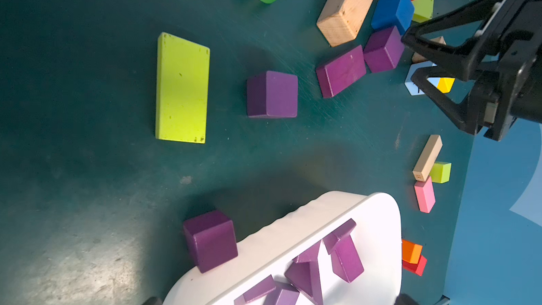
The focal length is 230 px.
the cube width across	0.03 m.
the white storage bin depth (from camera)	0.28 m.
